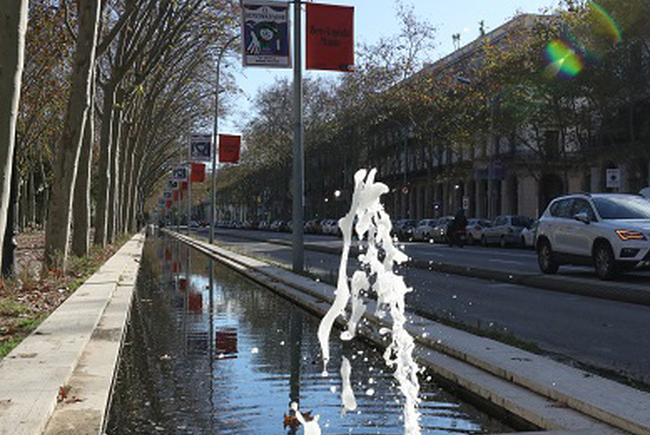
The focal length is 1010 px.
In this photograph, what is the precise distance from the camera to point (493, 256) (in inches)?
1290

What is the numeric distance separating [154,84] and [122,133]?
4685 mm

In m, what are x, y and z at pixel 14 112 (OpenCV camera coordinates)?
(-3.27, -1.12, 11.21)

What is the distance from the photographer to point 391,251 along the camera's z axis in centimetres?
484

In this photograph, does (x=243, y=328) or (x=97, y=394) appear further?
(x=243, y=328)

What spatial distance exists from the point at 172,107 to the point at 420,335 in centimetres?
5713

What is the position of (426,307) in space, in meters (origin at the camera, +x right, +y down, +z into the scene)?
(1.38, 1.20, 13.62)

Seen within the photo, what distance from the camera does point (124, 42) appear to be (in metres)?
31.9

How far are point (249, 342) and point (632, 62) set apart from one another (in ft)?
121

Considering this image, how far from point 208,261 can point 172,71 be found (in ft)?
77.0

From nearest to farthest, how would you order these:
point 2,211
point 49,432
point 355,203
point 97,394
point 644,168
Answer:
point 355,203 → point 49,432 → point 97,394 → point 2,211 → point 644,168

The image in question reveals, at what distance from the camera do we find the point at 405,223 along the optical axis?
61780 millimetres

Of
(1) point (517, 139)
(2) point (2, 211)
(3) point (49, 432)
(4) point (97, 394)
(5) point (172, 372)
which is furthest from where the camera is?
(1) point (517, 139)

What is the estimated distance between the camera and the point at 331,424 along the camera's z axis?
20.4ft

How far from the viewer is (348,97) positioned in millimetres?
60099

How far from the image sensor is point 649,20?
42.5 meters

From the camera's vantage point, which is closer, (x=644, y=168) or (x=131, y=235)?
(x=644, y=168)

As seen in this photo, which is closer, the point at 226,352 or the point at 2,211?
the point at 226,352

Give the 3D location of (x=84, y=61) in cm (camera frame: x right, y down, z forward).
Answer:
(-453, -299, 1986)

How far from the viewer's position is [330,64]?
1903 centimetres

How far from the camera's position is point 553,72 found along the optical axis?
151 feet

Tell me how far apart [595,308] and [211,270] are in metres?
12.8

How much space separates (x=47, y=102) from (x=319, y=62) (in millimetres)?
27624
